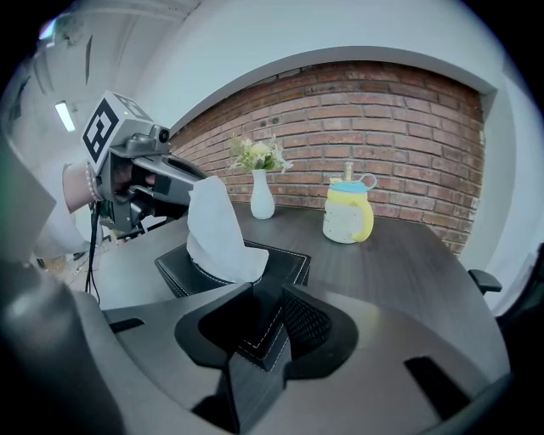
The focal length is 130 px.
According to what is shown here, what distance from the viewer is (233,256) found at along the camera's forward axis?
0.397ft

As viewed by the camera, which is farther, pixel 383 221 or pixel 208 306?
pixel 383 221

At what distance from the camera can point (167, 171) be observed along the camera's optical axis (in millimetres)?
101

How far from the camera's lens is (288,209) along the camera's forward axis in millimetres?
649

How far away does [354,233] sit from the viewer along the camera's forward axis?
0.978 ft

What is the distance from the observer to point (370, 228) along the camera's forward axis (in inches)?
9.48

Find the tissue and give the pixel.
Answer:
(214, 228)

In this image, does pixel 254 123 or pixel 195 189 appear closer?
pixel 195 189

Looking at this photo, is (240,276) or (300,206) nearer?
(240,276)

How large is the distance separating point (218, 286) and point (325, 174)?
1.947 ft

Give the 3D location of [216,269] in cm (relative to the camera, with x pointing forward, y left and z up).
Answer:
(13.3, 6.1, -5.5)

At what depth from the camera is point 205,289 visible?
0.121 metres

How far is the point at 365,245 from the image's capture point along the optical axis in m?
0.311

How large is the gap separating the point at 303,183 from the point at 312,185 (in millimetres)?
48

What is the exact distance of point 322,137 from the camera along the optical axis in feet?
1.599

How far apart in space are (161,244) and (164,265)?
1.186ft

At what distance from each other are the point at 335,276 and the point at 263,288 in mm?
188

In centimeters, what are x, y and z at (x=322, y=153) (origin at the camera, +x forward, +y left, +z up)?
(51.5, -23.3, 30.1)
